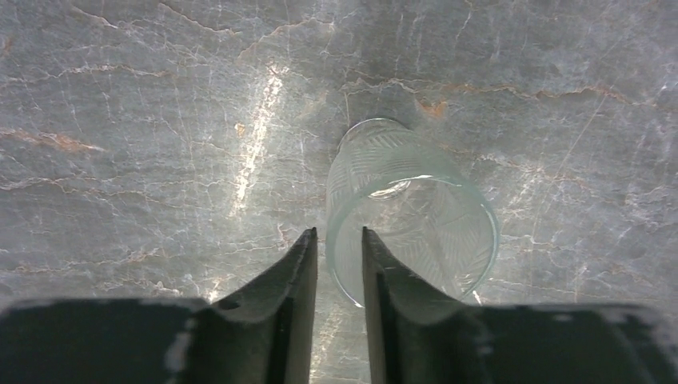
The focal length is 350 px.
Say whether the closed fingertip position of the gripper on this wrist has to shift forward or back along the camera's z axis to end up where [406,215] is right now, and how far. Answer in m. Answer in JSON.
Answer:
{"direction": "forward", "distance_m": 0.100}

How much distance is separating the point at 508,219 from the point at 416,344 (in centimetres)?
24.1

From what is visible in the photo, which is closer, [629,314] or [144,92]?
[629,314]

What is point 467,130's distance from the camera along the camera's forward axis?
0.230m

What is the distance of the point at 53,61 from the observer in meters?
0.203

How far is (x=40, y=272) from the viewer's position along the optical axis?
0.266m

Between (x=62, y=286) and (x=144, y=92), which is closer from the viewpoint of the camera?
(x=144, y=92)

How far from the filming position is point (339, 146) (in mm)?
231

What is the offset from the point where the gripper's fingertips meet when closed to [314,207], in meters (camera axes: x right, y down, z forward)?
(-0.020, -0.008, 0.101)

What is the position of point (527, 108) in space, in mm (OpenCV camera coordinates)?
(120, -56, 226)

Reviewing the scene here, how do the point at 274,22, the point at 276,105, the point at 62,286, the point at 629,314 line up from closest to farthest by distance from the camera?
the point at 629,314
the point at 274,22
the point at 276,105
the point at 62,286

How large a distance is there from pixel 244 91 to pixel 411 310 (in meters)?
0.187

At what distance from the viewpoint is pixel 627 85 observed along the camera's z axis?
22.2 centimetres

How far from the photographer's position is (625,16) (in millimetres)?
204

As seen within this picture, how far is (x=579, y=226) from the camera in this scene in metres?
0.266

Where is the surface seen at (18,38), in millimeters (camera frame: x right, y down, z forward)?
(-187, -89, 198)

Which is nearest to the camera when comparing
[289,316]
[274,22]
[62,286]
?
[289,316]

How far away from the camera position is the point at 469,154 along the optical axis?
23.8 centimetres

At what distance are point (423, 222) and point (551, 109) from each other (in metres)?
0.112

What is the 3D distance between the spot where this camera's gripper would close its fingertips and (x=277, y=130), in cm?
10.5

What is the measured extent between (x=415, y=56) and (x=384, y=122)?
4.4 centimetres

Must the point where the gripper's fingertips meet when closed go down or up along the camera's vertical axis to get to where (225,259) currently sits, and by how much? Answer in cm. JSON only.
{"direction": "down", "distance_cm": 3.3}

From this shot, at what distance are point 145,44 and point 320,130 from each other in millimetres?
113

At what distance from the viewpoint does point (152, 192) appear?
9.47 inches

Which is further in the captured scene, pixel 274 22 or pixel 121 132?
pixel 121 132

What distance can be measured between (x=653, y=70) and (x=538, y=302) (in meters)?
0.191

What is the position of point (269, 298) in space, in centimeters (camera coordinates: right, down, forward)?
(-1.7, 2.4, 7.8)
